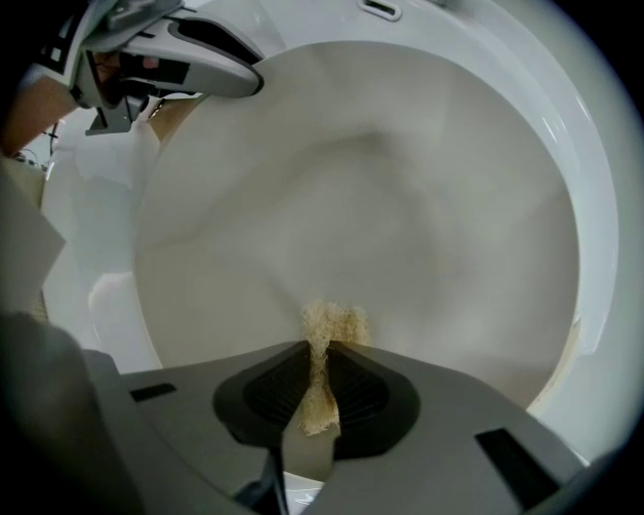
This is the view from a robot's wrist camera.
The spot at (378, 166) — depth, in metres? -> Roughly 0.127 m.
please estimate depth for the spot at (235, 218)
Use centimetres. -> It's about 14.3 cm away.
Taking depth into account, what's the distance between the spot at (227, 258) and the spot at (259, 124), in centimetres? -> I'd say 14.9 cm.
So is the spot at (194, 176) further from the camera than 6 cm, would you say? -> Yes
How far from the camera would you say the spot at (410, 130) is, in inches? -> Looks like 4.5 in.
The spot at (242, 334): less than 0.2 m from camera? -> Yes
